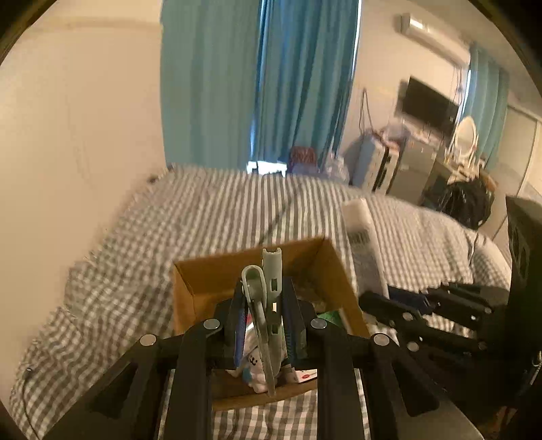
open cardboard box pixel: (200, 271)
